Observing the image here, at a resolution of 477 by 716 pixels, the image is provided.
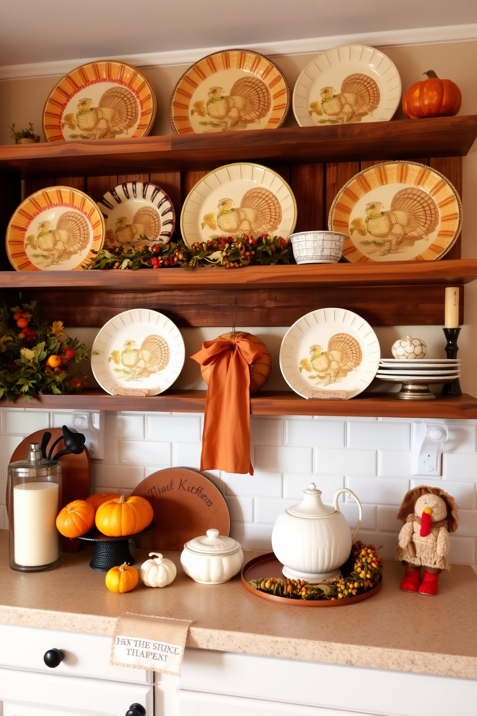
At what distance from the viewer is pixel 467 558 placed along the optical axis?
1725 mm

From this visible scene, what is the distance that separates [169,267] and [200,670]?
3.42 ft

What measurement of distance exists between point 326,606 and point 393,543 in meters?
0.41

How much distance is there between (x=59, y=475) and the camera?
69.9 inches

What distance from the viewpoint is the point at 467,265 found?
4.78ft

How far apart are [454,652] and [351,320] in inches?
34.8

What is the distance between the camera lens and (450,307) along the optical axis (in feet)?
5.30

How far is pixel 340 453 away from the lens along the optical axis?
1796 mm

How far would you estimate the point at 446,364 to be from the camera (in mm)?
1530

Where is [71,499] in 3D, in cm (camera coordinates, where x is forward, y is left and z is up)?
(193, 56, -47)

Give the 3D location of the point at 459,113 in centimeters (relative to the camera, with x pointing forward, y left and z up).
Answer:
(172, -66, 73)

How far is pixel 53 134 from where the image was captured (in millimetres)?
1885

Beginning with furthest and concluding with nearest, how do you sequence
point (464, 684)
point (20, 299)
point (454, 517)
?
1. point (20, 299)
2. point (454, 517)
3. point (464, 684)

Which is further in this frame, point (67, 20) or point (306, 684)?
point (67, 20)

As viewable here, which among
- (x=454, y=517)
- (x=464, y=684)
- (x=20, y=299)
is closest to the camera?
(x=464, y=684)

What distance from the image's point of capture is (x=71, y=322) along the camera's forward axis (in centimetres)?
194

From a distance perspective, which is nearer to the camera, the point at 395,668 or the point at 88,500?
the point at 395,668

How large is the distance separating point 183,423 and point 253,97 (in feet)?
3.44

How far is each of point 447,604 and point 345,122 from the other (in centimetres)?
137

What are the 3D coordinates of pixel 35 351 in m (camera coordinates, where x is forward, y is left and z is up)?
(1.76, 0.62, 0.02)

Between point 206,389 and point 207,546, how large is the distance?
524mm

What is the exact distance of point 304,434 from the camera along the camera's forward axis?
5.96ft

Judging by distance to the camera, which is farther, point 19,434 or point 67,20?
point 19,434
